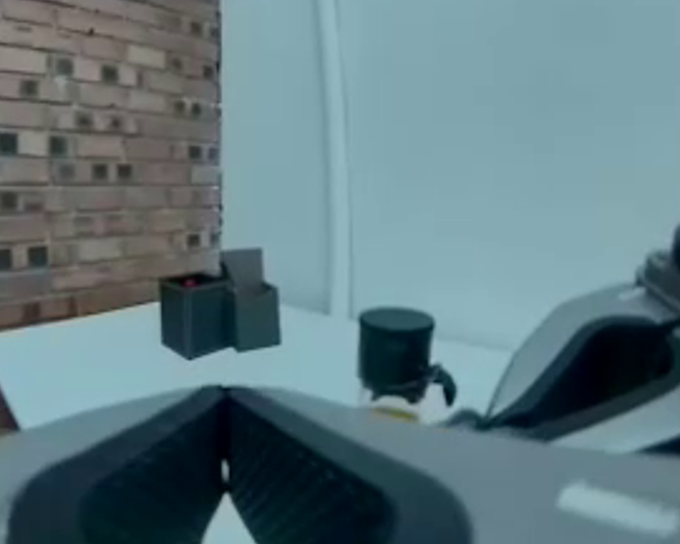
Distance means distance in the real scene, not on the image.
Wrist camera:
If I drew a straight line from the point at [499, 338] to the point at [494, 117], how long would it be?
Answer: 14.4 inches
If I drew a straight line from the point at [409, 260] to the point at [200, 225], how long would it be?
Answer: 21.2 inches
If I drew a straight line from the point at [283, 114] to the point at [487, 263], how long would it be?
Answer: 21.2 inches
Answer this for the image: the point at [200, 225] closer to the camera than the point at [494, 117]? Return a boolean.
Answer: false
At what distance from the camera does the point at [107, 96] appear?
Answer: 26.1 inches
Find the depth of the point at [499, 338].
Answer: 26.7 inches
